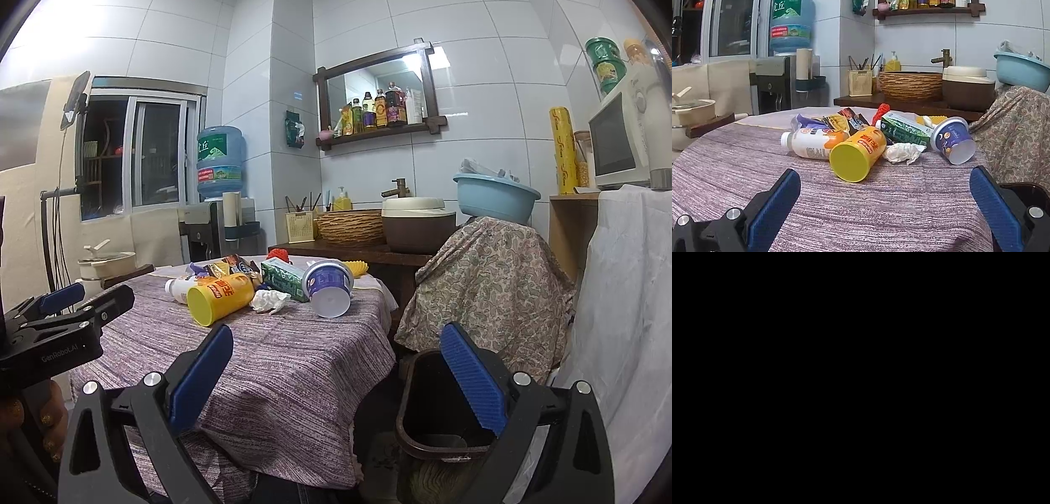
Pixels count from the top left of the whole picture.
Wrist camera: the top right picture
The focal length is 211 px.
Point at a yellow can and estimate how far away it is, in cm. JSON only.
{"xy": [857, 149], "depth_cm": 32.1}
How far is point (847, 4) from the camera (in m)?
1.17
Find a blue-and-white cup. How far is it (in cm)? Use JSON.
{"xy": [952, 141], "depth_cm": 38.5}
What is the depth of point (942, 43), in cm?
129.9
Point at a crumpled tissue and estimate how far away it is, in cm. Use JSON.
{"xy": [904, 152], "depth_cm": 39.2}
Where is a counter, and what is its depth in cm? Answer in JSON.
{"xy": [912, 104], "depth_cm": 100.1}
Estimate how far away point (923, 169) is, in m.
0.38
